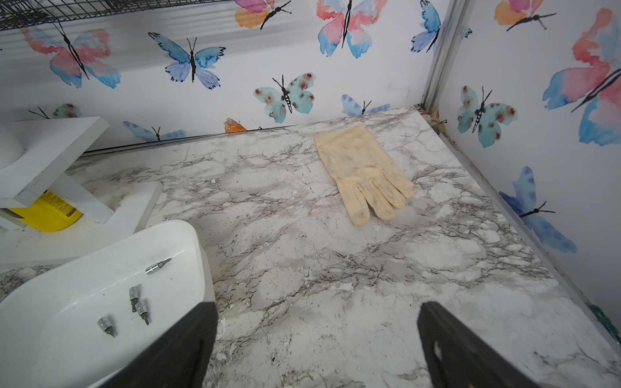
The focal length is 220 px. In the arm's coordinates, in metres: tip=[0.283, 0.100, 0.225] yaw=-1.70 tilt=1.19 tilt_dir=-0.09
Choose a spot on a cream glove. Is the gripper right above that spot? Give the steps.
Cream glove: at (369, 178)
Where the gripper would land: (328, 368)
Gap right in the image ≈ 0.091 m
Gap up in the image ≈ 0.272 m
Image right, in the arm's axes = (cos(yaw), sin(yaw)) = (cos(-1.70), sin(-1.70)) = (-0.129, -0.992)
Image up, in the arm's axes = (-sin(yaw), cos(yaw)) = (0.992, -0.129)
Move = gap right · image right + gap up · image up = 0.091 · (-0.129, -0.992) + 0.272 · (0.992, -0.129) = (0.258, -0.125) m
Goal = tip + move = (0.283, 0.100) + (0.258, -0.125) = (0.541, -0.025) m
Length of the move = √(0.258² + (-0.125)²) = 0.287 m
Lined up (within 0.02 m)? 0.287 ≥ 0.02, so no
